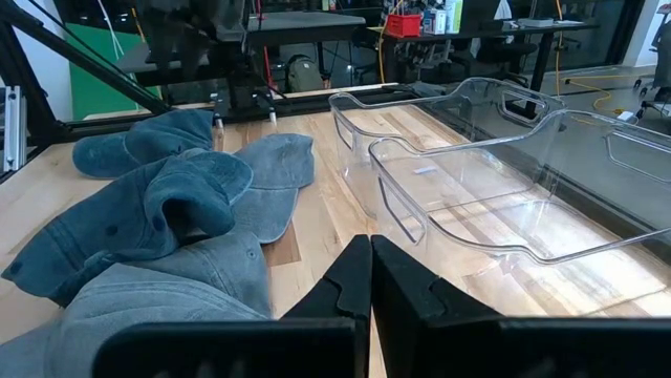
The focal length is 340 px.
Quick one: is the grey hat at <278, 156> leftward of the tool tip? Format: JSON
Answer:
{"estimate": true}
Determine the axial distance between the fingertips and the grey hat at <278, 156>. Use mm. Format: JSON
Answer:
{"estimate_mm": 306}
